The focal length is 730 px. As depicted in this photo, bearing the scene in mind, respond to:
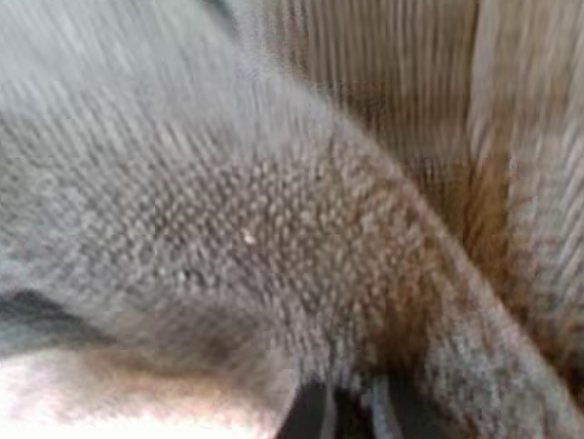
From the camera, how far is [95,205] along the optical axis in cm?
11.8

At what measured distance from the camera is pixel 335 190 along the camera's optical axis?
0.109 meters

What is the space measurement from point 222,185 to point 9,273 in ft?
0.138

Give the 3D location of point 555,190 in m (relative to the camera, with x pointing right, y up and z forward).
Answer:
(0.038, 0.004, 0.104)

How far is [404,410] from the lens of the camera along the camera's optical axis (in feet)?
0.296

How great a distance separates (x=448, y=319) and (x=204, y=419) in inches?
1.85

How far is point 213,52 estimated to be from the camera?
0.362ft

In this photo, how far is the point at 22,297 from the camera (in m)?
0.129

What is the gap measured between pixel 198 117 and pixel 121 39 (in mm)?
16

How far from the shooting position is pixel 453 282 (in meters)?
0.109

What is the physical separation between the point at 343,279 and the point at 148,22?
4.8 centimetres

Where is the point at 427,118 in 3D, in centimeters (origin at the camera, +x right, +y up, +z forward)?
(1.9, 1.5, 10.5)

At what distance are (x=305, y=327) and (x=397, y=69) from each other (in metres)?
0.042

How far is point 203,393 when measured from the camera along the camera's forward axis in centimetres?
12.8

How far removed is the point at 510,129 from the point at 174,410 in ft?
0.240

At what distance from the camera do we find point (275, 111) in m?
0.109

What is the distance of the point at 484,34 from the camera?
0.333 feet

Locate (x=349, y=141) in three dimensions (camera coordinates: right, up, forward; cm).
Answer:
(0.8, 1.2, 10.7)
